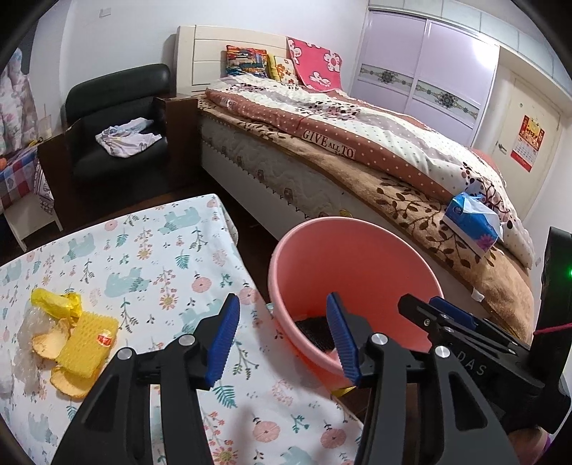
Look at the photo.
Operator: what depth is the black armchair at pixel (118, 118) at
Robot: 93.1 centimetres
Operator: Estimate the camera's range to the pink bin at pixel (358, 250).
Robot: 32.2 centimetres
Operator: I need to know: is the bed at pixel (322, 172) nearer the camera than the floral cloth at pixel (161, 250) is?
Robot: no
Operator: What depth would a depth sensor at the camera report for the blue tissue box at pixel (472, 222)?
Robot: 32.6 centimetres
Operator: What's the length of the vector from point (179, 331) to the blue tissue box at pixel (472, 222)?
Robot: 52.2 centimetres
Operator: Using depth, how far is the black armchair at pixel (118, 118) from the pink bin at pixel (358, 250)?
Robot: 154.3 centimetres
Operator: camera to point (362, 354) longer than camera to point (261, 196)?
Robot: no
